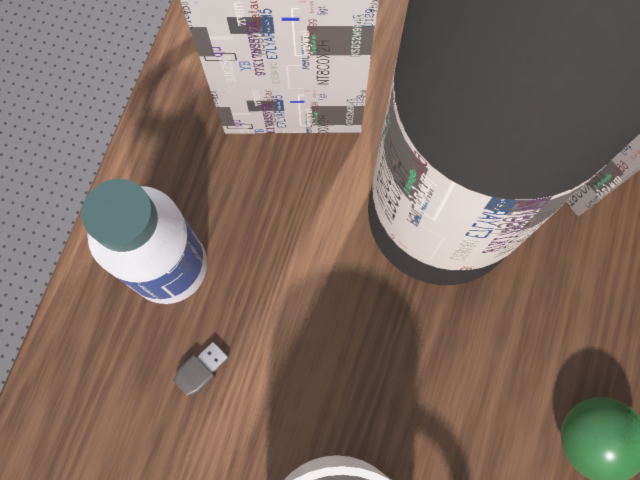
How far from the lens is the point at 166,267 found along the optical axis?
13.00 inches

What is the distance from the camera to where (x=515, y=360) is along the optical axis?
0.386 metres

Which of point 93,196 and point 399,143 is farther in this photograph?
point 93,196

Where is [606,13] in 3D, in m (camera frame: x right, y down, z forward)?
(0.064, -0.051, 0.155)

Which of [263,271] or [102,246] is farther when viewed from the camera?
[263,271]

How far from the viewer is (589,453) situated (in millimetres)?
338

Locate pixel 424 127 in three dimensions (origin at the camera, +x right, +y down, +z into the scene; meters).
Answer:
(0.035, -0.038, 0.233)

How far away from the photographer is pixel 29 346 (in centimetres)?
38.9

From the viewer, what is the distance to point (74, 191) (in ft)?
4.112

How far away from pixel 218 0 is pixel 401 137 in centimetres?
9.9

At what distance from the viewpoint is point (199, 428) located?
37.7 centimetres

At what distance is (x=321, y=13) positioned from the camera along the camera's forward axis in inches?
11.77

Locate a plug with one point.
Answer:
(199,370)

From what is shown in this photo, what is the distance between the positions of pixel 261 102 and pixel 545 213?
6.83 inches

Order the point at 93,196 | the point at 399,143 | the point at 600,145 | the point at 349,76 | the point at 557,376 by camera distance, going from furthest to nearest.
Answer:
1. the point at 557,376
2. the point at 349,76
3. the point at 93,196
4. the point at 399,143
5. the point at 600,145

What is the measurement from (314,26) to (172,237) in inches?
4.56

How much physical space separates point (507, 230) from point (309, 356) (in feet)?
0.483

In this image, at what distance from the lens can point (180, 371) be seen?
0.376 m
